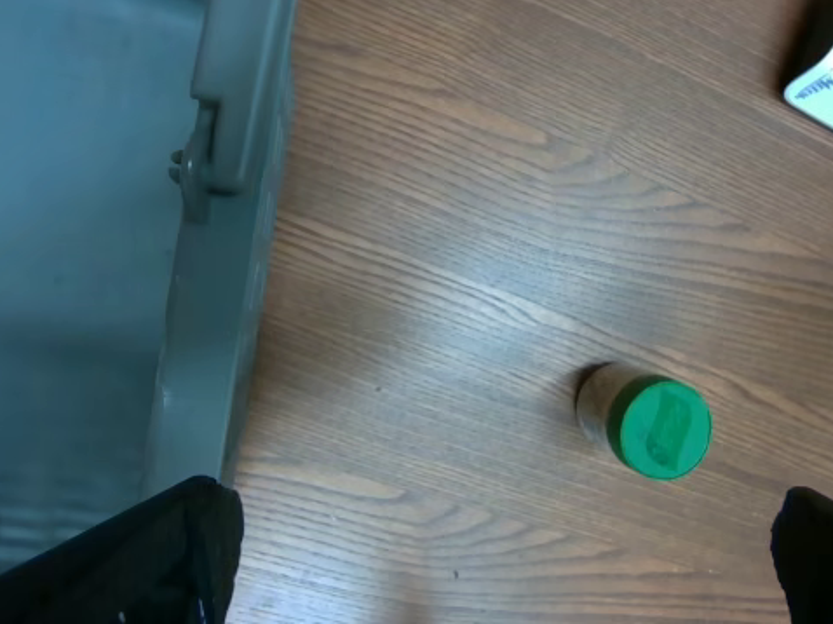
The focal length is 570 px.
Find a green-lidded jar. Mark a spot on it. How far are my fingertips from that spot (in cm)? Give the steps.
Where the fingertips would meet: pixel (497, 512), depth ≈ 9.5 cm
Green-lidded jar: pixel (645, 417), depth ≈ 36.1 cm
Ahead = object depth - fingertip depth = 36.1 - 9.5 = 26.6 cm
Right of the fingertips ≈ 9.2 cm
Down from the fingertips ≈ 3.4 cm
Total distance = √(ahead² + right² + down²) = √(26.6² + 9.2² + 3.4²) = 28.4 cm
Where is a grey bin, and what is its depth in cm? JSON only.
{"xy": [107, 258], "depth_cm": 35.9}
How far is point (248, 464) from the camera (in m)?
0.391
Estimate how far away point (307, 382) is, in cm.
39.7
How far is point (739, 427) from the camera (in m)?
0.473
